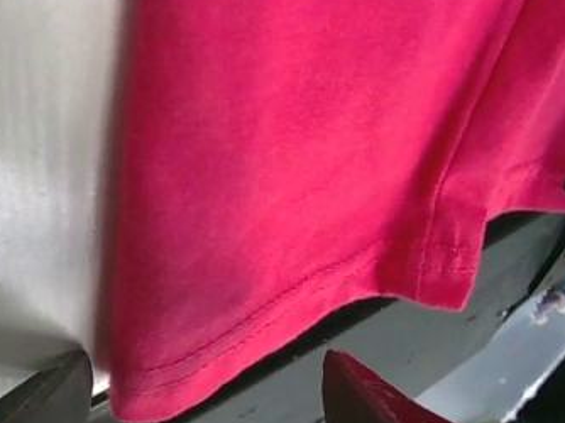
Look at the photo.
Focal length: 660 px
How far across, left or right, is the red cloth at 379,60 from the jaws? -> 39 millimeters to the right
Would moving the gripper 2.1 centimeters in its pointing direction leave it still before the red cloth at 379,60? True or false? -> true
